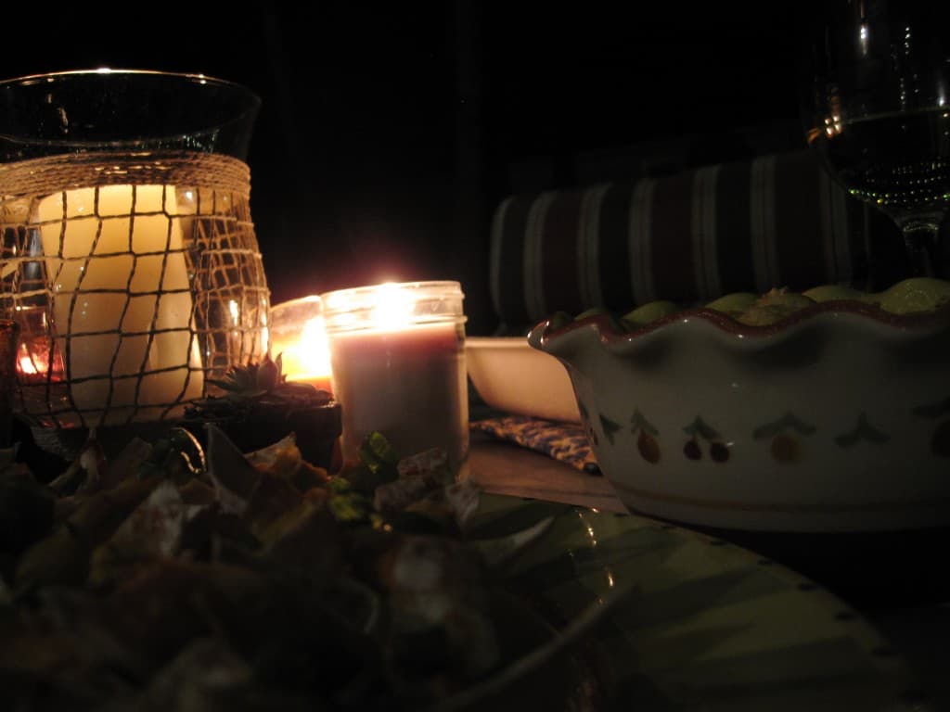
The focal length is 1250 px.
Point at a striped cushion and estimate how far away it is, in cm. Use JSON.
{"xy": [686, 239], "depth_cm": 155.2}
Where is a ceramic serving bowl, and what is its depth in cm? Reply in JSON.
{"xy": [519, 378], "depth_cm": 81.7}
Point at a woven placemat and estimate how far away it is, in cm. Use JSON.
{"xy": [545, 438], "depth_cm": 77.7}
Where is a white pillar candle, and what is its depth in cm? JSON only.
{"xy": [120, 299], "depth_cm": 71.1}
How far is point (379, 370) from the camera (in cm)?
73.9
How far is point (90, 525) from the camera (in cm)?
44.7
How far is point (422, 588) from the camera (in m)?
0.408
